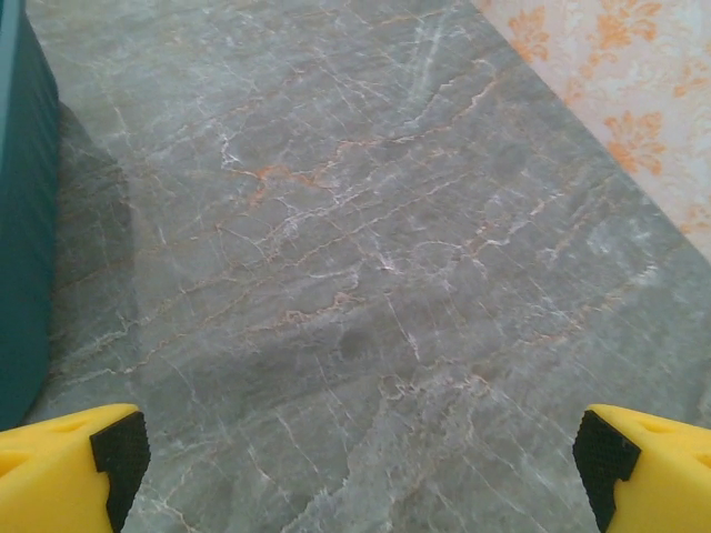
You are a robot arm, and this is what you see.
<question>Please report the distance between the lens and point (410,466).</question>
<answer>About 16.2 centimetres.</answer>
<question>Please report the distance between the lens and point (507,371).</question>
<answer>About 18.6 centimetres.</answer>
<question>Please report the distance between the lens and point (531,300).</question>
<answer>About 20.6 centimetres.</answer>
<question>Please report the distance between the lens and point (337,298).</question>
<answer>About 19.5 centimetres.</answer>
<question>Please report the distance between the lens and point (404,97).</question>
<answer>About 27.6 centimetres.</answer>
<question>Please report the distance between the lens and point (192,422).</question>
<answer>About 16.2 centimetres.</answer>
